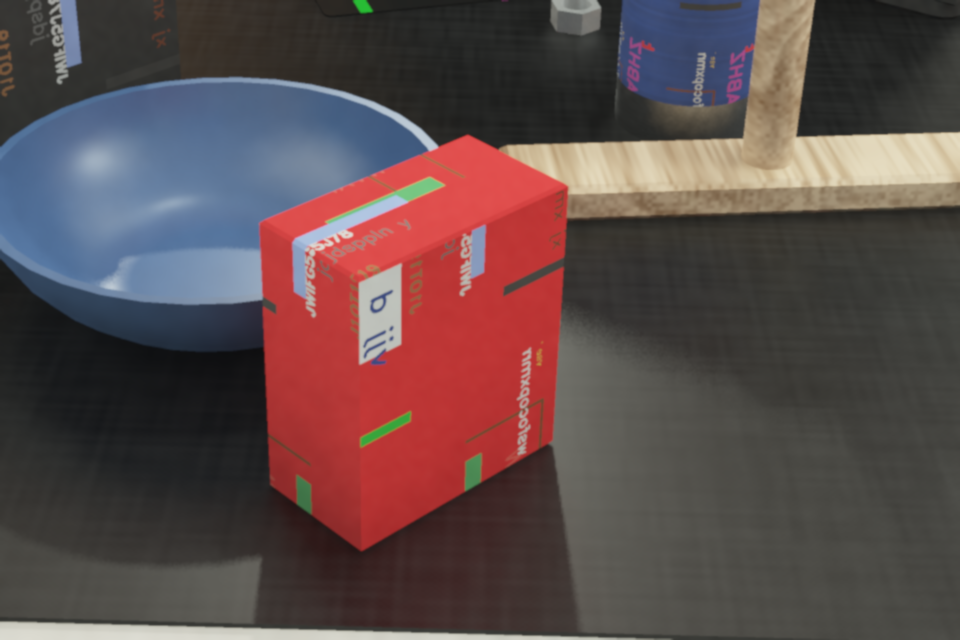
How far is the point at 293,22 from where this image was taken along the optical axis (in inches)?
25.82

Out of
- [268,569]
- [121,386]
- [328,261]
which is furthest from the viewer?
[121,386]

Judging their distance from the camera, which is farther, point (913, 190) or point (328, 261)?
point (913, 190)

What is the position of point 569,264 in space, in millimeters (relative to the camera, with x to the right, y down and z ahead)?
(26, -16, 519)

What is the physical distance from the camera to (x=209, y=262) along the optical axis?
1.662 feet

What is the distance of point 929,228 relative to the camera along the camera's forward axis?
1.780 feet

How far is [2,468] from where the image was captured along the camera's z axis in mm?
433

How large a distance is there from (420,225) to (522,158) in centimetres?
16.2

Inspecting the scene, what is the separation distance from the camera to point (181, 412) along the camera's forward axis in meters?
0.454

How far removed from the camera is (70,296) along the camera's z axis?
1.447 ft

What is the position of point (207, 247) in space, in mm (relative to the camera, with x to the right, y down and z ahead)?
(-77, -20, 514)

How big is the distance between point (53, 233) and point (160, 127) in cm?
5.2

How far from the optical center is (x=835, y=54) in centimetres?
64.6

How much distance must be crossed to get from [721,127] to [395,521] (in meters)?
0.219

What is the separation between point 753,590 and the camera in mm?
404

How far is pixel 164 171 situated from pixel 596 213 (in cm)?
12.7

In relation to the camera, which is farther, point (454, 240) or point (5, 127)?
point (5, 127)

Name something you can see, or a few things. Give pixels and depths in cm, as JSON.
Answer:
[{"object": "nut", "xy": [575, 16], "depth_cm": 65.0}, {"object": "box", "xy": [411, 335], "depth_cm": 39.0}]
